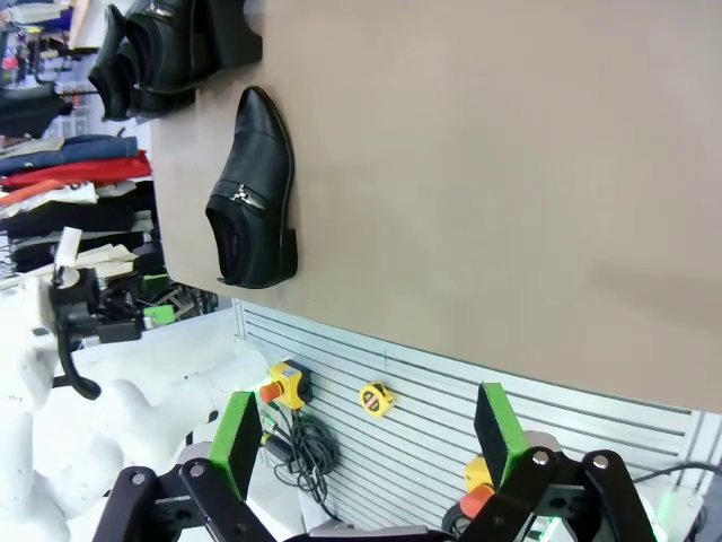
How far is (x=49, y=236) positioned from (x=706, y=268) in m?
1.99

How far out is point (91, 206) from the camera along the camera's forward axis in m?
1.48

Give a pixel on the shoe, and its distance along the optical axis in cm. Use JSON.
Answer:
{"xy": [254, 199], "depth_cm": 48.8}

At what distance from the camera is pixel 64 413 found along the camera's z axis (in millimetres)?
1286

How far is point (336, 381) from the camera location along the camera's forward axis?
786mm

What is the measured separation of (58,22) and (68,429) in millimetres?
3445

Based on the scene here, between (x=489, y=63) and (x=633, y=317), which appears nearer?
(x=633, y=317)

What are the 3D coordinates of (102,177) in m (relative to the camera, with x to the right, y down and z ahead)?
(-1.093, -0.425, 1.445)

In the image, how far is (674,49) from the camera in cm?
19.7

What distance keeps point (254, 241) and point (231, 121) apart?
248 mm

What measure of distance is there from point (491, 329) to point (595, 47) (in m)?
0.26

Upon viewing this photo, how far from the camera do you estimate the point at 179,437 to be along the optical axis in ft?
2.51

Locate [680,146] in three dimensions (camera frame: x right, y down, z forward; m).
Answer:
(0.228, -0.094, 0.217)

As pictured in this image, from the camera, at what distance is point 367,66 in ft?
1.30

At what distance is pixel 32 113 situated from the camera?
4.131 feet

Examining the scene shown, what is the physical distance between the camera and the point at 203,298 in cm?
332.9

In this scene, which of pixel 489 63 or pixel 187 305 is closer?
pixel 489 63

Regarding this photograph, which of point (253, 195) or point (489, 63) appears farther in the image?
point (253, 195)
